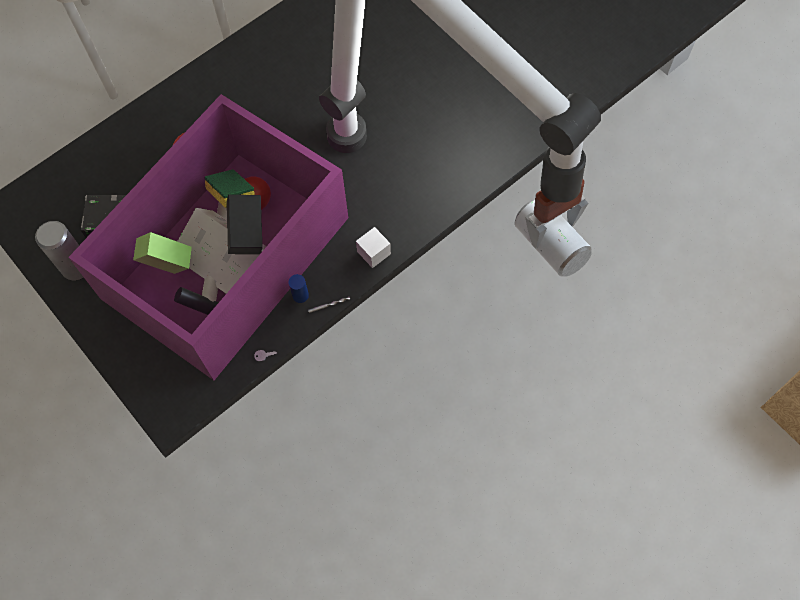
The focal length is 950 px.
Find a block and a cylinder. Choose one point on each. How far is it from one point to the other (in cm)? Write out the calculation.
Block: pixel (162, 253), depth ~ 156.9 cm
Cylinder: pixel (298, 288), depth ~ 161.6 cm
Offset in the image plane ~ 22.6 cm
Depth offset = 161.6 - 156.9 = 4.7 cm
Total distance = sqrt(offset in the image plane**2 + depth offset**2) = sqrt(22.6**2 + 4.7**2) = 23.1 cm
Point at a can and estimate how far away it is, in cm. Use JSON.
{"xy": [557, 243], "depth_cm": 148.3}
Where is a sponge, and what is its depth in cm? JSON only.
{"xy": [227, 185], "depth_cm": 164.6}
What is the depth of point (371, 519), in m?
2.393
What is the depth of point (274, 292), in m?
1.628
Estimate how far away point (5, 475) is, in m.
2.449
